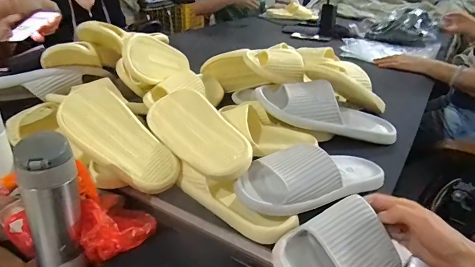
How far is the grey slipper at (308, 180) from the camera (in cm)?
52.0
